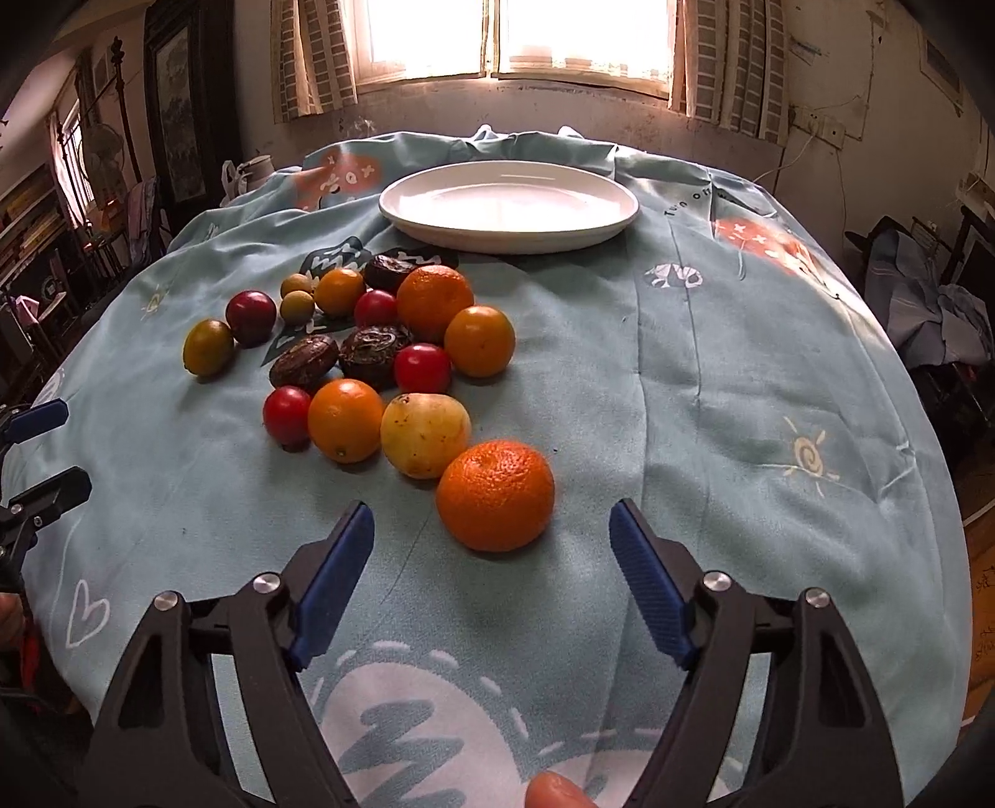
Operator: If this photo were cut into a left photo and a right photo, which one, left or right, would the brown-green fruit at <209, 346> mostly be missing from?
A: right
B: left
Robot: A
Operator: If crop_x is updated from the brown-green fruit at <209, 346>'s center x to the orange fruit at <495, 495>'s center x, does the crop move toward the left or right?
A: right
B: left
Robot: A
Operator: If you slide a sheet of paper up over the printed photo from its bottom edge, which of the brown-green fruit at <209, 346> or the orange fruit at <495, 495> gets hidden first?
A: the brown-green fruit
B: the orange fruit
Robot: B
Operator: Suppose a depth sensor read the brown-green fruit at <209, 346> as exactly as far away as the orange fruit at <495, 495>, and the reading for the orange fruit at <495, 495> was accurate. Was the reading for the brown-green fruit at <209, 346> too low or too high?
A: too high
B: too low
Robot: B
